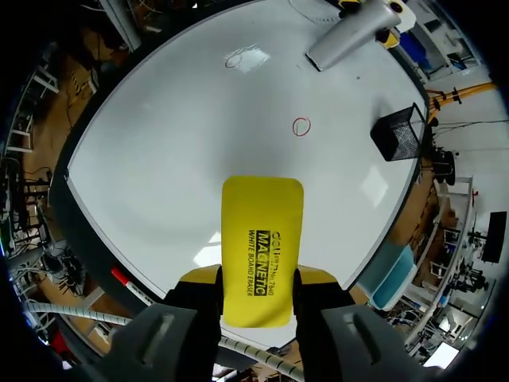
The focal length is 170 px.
> Verify: width of the yellow eraser > 100 mm?
No.
